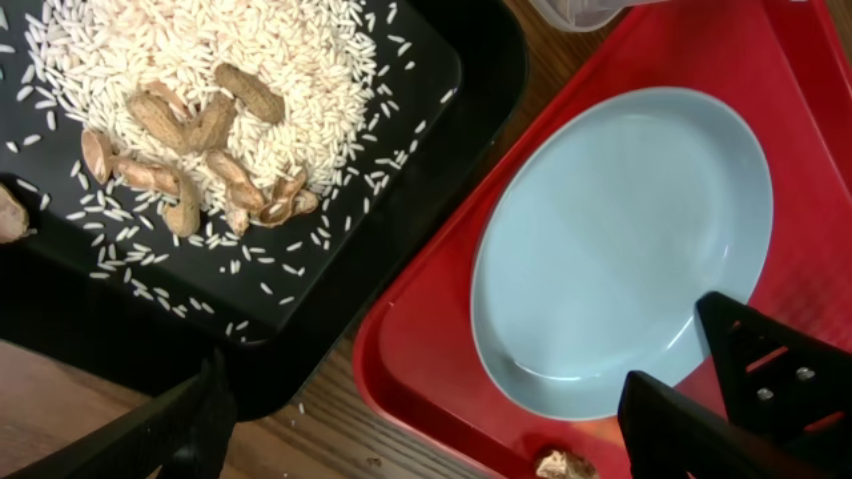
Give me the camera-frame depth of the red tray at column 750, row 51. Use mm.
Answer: 225 mm
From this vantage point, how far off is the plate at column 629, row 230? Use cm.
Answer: 23.9 cm
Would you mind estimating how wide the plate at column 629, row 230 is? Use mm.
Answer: 188 mm
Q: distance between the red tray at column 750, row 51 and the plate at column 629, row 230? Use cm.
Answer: 11.2 cm
